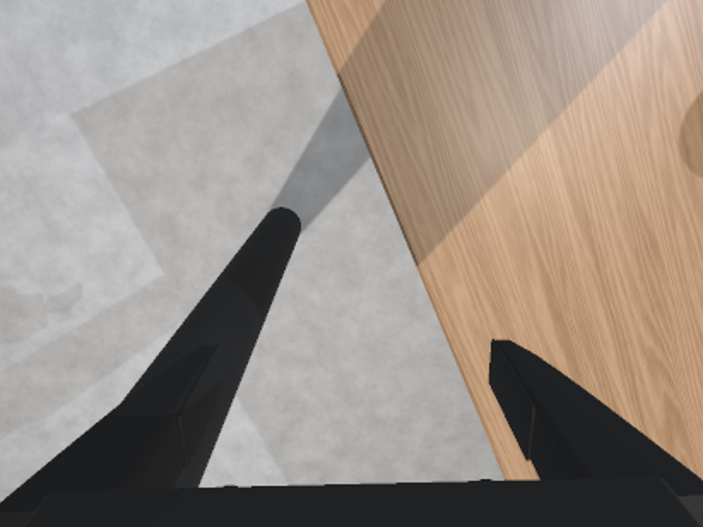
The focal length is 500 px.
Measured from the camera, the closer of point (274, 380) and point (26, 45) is point (26, 45).
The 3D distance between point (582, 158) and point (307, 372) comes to 110 cm.
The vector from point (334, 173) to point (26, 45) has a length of 69 cm.
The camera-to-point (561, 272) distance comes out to 29 cm.
